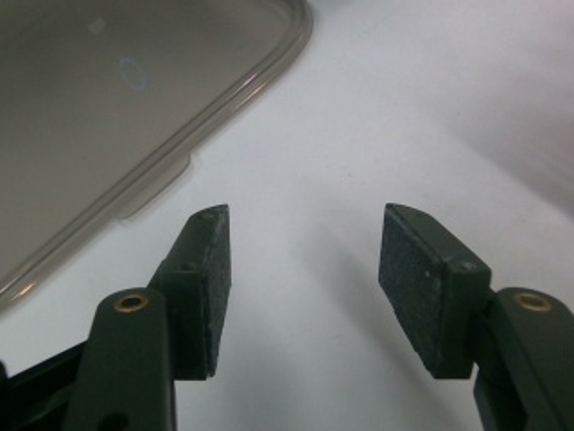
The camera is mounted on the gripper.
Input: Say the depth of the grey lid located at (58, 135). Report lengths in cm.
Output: 20.5 centimetres.
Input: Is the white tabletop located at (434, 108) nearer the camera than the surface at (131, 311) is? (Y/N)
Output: N
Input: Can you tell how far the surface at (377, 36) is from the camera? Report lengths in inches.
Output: Roughly 7.2 inches.
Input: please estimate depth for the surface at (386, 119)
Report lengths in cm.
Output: 16.3 centimetres from the camera.
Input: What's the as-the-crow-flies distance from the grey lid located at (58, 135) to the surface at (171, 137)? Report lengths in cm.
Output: My estimate is 7.1 centimetres.
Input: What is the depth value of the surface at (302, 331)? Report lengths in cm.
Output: Its depth is about 13.6 centimetres.
